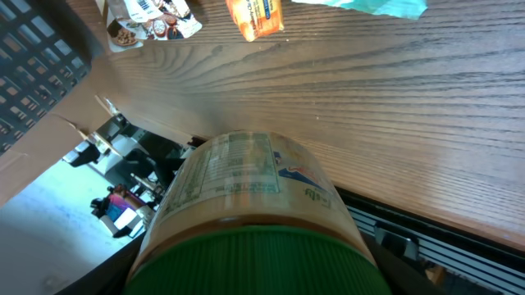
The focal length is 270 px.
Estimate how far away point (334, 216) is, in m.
0.070
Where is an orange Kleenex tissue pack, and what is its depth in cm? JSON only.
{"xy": [256, 13], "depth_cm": 14.4}
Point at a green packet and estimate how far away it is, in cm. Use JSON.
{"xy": [405, 11], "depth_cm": 12.6}
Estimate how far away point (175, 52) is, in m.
0.323
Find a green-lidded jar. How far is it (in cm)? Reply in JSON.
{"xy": [252, 259], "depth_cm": 5.4}
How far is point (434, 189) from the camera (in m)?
0.232
